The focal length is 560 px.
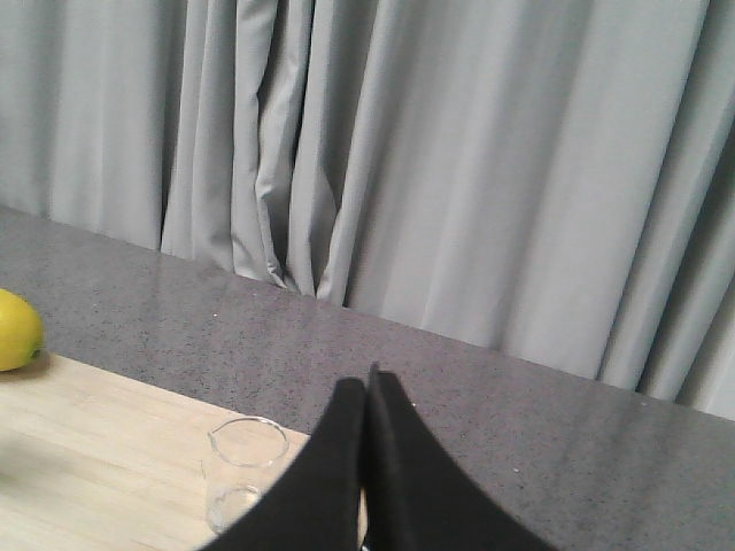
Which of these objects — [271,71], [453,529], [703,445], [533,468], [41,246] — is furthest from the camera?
[41,246]

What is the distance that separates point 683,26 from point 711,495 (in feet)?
1.55

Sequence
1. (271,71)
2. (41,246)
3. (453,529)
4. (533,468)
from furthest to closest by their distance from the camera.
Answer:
(41,246) > (271,71) > (533,468) > (453,529)

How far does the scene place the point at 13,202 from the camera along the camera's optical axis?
2.878 ft

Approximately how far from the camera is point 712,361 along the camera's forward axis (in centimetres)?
70.1

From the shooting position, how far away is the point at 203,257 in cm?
81.6

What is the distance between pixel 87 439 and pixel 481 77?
541 mm

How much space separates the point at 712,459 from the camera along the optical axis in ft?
1.98

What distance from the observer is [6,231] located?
0.79 meters

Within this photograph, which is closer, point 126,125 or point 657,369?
point 657,369

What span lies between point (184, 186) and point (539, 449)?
568 millimetres

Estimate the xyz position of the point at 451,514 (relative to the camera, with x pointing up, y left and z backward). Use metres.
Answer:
(-0.030, -0.010, -0.068)

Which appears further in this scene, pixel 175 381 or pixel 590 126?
pixel 590 126

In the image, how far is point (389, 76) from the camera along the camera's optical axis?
0.69 meters

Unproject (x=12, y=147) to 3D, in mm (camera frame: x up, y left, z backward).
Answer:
(174, 539, -850)

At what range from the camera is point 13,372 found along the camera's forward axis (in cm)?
46.7

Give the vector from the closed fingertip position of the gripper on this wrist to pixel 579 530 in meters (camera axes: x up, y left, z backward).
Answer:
(-0.183, -0.166, -0.339)

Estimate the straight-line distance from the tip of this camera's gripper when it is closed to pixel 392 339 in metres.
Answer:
0.60

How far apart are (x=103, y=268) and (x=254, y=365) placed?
28.9cm

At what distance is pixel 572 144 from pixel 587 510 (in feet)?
1.33

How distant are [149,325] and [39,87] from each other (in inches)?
17.70

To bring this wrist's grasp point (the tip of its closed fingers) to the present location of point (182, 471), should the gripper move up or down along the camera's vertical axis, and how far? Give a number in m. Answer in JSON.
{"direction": "down", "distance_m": 0.116}

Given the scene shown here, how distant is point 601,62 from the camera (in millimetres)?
640

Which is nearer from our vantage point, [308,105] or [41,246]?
[308,105]

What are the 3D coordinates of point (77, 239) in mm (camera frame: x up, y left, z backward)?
(35, 422, -814)

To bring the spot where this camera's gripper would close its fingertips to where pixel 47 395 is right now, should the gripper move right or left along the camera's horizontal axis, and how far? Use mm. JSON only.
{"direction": "left", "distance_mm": 257}

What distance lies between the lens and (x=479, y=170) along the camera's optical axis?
68.7 cm
